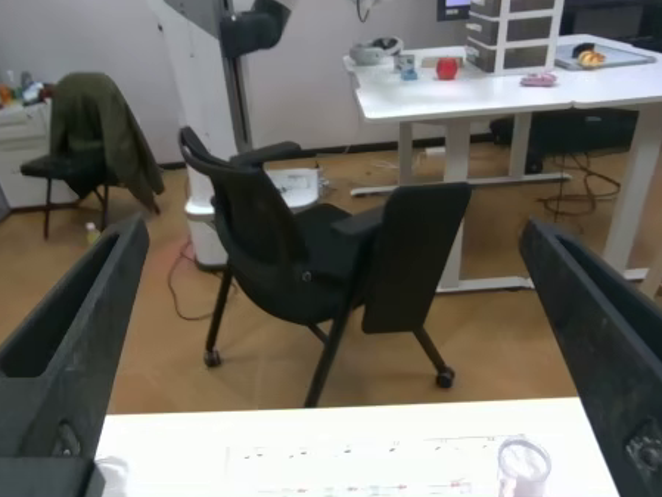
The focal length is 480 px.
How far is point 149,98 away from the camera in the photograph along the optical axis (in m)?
3.039

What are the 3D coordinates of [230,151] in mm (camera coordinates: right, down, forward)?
(-394, -381, 1845)

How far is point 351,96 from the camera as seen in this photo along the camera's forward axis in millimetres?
3070

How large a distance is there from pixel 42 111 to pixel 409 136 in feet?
6.507

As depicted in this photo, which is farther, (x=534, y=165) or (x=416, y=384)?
(x=534, y=165)

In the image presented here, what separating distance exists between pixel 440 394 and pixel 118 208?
2138mm

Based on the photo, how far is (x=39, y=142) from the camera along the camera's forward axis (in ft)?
8.424

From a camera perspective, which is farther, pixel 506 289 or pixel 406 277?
pixel 506 289

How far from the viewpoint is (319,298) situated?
3.413 feet

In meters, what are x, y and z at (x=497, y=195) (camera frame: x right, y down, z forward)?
(0.851, -0.273, 2.509)

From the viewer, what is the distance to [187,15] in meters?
1.585

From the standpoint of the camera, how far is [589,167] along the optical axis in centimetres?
274.6

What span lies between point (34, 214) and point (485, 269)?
2516 mm

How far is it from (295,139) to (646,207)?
6.520 ft

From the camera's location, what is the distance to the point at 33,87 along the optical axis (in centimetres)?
267.0

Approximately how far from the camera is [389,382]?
4.797ft

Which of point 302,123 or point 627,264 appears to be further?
point 302,123
